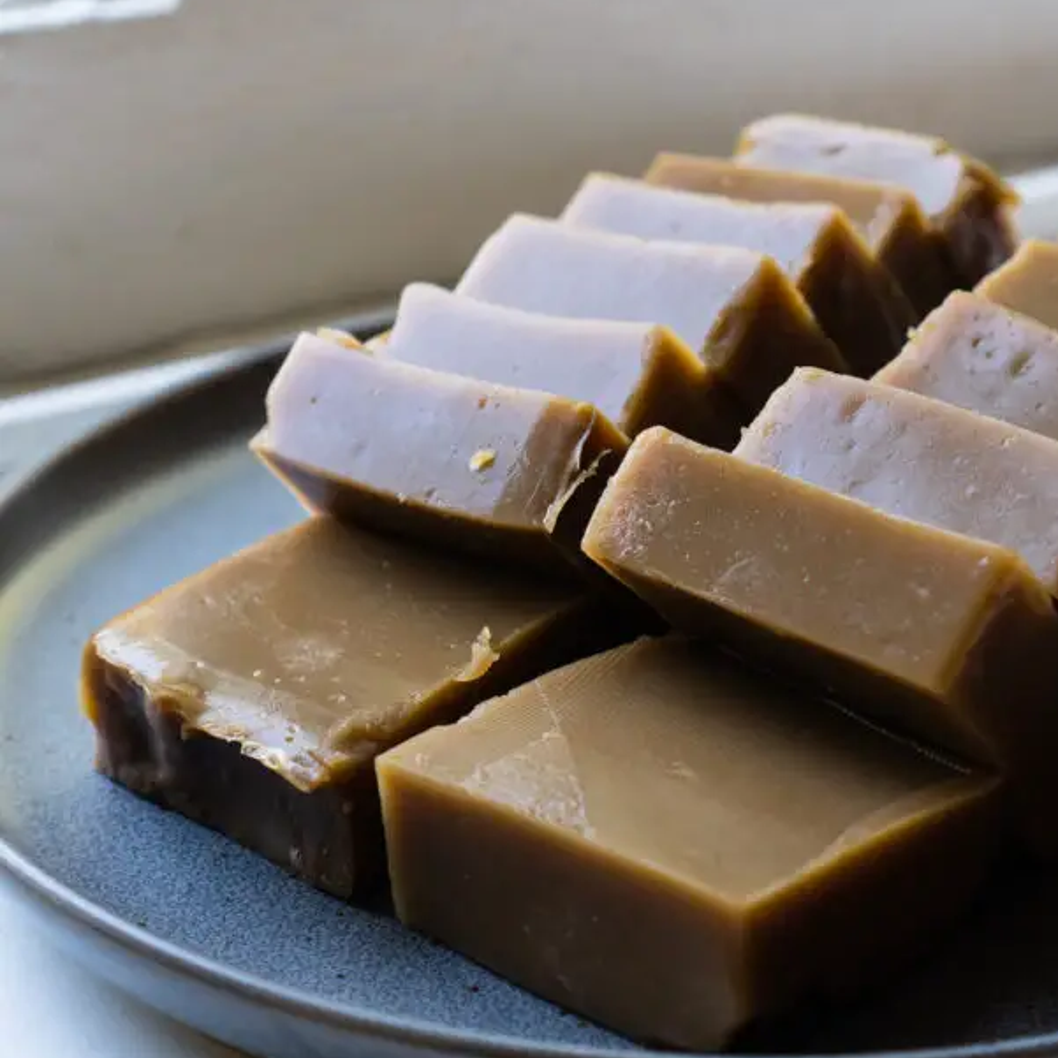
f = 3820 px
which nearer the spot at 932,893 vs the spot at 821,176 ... spot at 932,893
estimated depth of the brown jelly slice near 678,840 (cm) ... 50.0
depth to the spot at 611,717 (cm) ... 52.5
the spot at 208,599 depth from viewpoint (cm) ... 55.9
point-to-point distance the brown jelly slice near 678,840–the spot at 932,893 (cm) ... 3.7
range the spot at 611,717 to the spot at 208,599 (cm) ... 7.0
